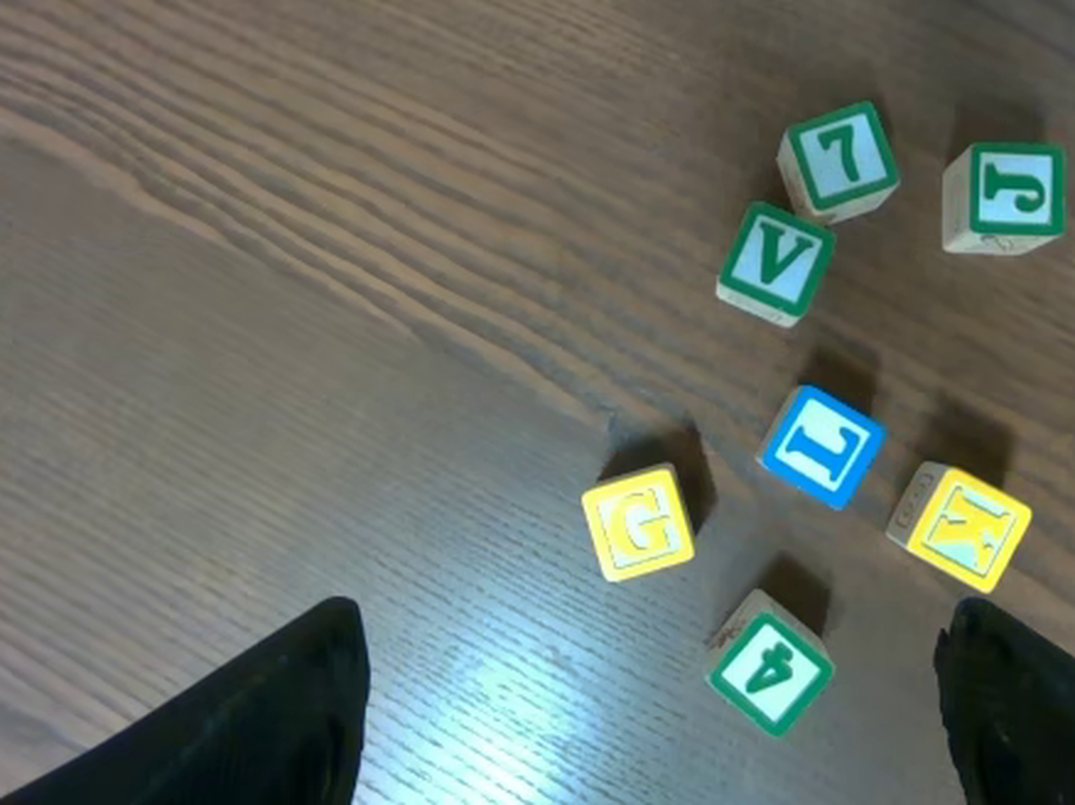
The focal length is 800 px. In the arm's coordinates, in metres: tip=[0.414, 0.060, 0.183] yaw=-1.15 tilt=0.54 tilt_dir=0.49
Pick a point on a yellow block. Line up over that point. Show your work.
Yellow block: at (636, 521)
Where the gripper would land: (660, 512)
Gap right in the picture ≈ -0.008 m
Gap up in the picture ≈ -0.003 m
Picture right, in the arm's axes = (cos(yaw), sin(yaw)) = (cos(-1.15), sin(-1.15)) = (0.408, -0.913)
Picture up, in the arm's axes = (-sin(yaw), cos(yaw)) = (0.913, 0.408)
Move = gap right × picture right + gap up × picture up = -0.008 × (0.408, -0.913) + (-0.003) × (0.913, 0.408) = (-0.006, 0.006) m
Goal = tip + move = (0.414, 0.060) + (-0.006, 0.006) = (0.408, 0.066) m
Distance to move = √((-0.006)² + 0.006²) = 0.008 m
Already lined up (within 0.02 m)? 0.008 < 0.02, so yes
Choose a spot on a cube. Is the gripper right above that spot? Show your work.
Cube: at (833, 155)
Where the gripper would land: (660, 512)
Gap right in the picture ≈ 0.055 m
Gap up in the picture ≈ 0.115 m
Picture right, in the arm's axes = (cos(yaw), sin(yaw)) = (cos(-1.15), sin(-1.15)) = (0.408, -0.913)
Picture up, in the arm's axes = (-sin(yaw), cos(yaw)) = (0.913, 0.408)
Move = gap right × picture right + gap up × picture up = 0.055 × (0.408, -0.913) + 0.115 × (0.913, 0.408) = (0.127, -0.003) m
Goal = tip + move = (0.414, 0.060) + (0.127, -0.003) = (0.541, 0.057) m
Distance to move = √(0.127² + (-0.003)²) = 0.127 m
Lined up (within 0.02 m)? 0.127 ≥ 0.02, so no
